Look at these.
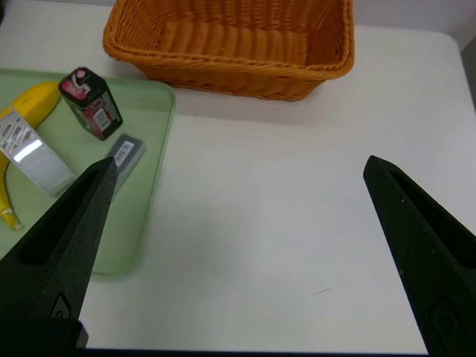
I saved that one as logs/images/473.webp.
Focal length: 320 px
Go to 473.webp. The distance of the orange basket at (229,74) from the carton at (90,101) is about 166 millimetres.
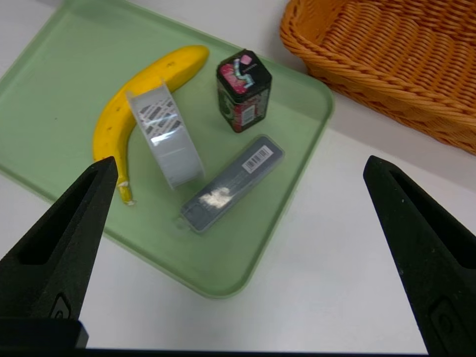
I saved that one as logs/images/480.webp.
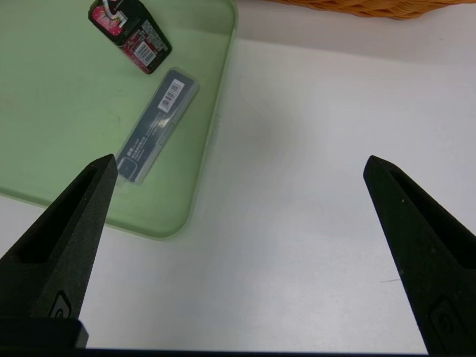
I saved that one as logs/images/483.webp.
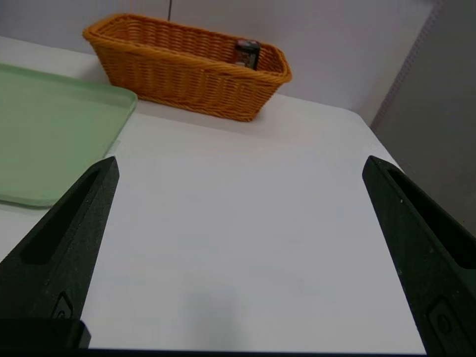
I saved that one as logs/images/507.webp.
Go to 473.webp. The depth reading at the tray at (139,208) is 376 millimetres.
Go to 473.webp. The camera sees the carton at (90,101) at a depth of 352 millimetres.
